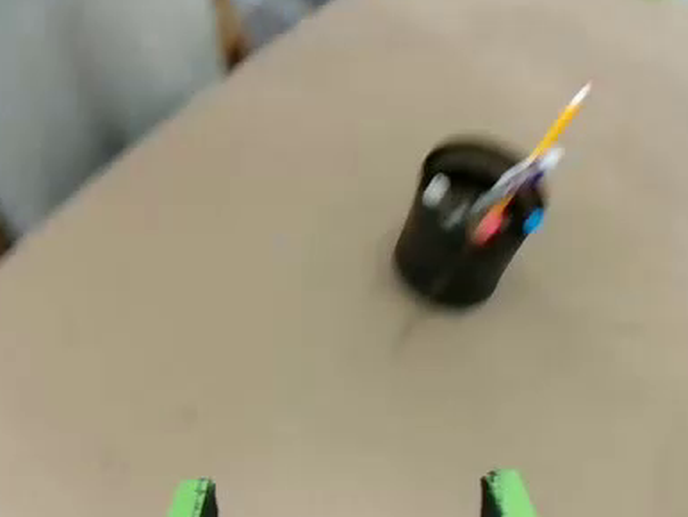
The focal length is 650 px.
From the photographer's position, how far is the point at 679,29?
704mm

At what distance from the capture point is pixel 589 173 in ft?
1.778

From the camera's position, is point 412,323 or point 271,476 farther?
point 412,323

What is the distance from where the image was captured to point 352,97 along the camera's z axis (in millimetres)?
551

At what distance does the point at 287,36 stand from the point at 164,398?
36.0cm

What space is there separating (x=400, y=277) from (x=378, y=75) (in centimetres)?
21.0

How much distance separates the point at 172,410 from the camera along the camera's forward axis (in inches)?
15.40

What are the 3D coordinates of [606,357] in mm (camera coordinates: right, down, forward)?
(195, 70, 449)

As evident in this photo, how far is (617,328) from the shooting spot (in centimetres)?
46.3

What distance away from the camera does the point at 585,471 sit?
402mm

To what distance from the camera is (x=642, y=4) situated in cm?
71.6

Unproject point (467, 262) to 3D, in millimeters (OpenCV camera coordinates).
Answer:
(78, 2, 404)

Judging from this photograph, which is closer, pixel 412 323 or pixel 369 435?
pixel 369 435

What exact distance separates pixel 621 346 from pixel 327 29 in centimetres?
39.0

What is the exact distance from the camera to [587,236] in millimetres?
505

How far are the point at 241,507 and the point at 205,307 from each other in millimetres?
137

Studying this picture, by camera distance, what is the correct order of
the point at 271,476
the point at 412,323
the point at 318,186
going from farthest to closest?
1. the point at 318,186
2. the point at 412,323
3. the point at 271,476

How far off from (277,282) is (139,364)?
11.0 centimetres

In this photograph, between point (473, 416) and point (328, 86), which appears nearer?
point (473, 416)

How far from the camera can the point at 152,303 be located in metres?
0.428

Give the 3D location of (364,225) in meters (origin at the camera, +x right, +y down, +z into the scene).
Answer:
(0.015, -0.025, 0.481)

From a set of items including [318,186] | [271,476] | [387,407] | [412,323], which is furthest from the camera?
[318,186]

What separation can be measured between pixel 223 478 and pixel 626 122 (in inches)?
19.39
